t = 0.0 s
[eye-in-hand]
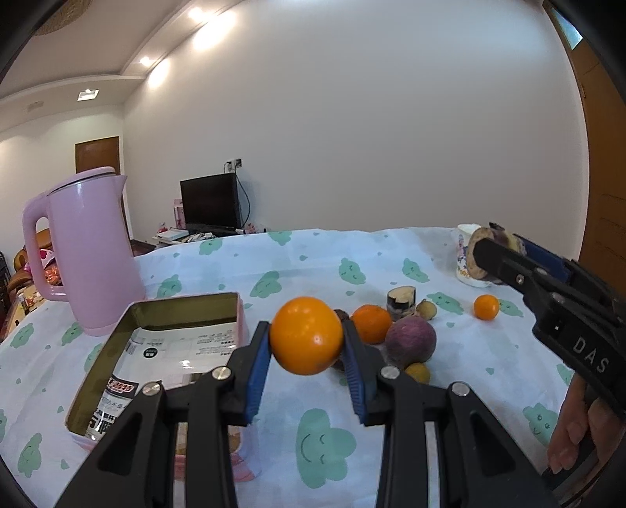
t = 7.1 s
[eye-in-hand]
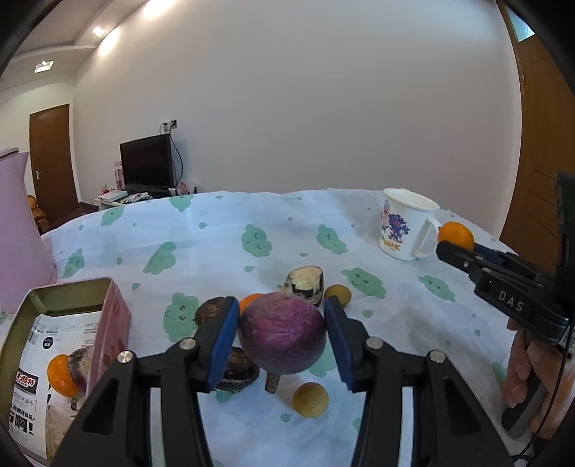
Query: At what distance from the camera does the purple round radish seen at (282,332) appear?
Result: About 0.098 meters from the camera.
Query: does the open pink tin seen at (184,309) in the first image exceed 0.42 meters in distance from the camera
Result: no
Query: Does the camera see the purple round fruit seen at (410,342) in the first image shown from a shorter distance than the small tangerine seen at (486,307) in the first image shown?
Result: yes
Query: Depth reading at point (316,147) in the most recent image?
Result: That's 1.171 meters.
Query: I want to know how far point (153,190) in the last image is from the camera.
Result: The depth is 1.585 meters.
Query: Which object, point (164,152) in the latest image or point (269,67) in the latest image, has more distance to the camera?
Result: Point (164,152) in the latest image is deeper.
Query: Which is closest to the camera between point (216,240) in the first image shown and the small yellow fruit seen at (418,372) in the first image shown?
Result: Should be the small yellow fruit seen at (418,372) in the first image shown.
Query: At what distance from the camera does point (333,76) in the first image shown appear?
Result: Depth: 1.134 meters.
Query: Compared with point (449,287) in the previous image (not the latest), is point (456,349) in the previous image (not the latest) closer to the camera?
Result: yes
